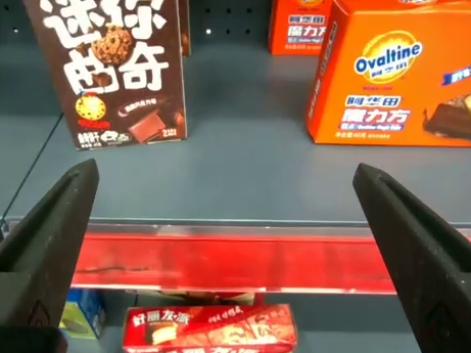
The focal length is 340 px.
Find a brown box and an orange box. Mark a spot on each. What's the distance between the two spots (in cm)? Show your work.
Brown box: pixel (120, 70), depth ≈ 22.7 cm
Orange box: pixel (421, 70), depth ≈ 22.9 cm
Gap across the image ≈ 20.8 cm
Depth gap = 22.9 - 22.7 = 0.2 cm
Distance = √(gap across the image² + depth gap²) = √(20.8² + 0.2²) = 20.8 cm
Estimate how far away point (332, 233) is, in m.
0.214
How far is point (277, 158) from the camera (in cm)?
26.8
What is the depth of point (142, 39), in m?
0.214
